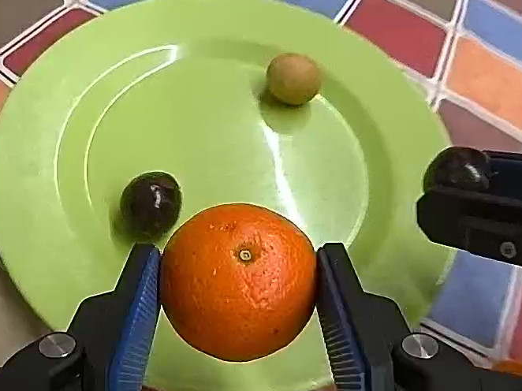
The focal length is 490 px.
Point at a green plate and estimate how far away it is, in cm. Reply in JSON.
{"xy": [162, 82], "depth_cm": 25.2}
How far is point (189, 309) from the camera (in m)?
0.100
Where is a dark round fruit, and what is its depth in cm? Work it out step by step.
Position in the image: (153, 195)
Endpoints: (121, 206), (180, 206)
Span in pixels = 180 - 121 = 59 px
Real span ≈ 2.4 cm
Depth = focal length · real span / span in pixels = 490 · 2.4 / 59 = 19.9 cm
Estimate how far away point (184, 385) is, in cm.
14.8
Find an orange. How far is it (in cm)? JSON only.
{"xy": [240, 266], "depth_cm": 10.1}
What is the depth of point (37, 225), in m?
0.182
